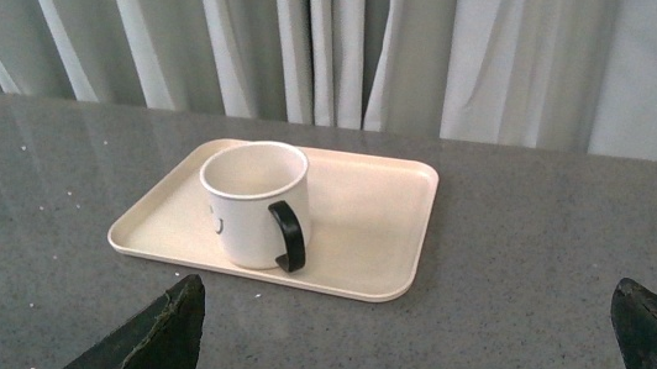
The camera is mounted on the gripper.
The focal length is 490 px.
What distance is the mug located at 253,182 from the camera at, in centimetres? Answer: 47.4 cm
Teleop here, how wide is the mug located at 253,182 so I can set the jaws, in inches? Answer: 3.2 in
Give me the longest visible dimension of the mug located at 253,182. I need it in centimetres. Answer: 12.0 cm
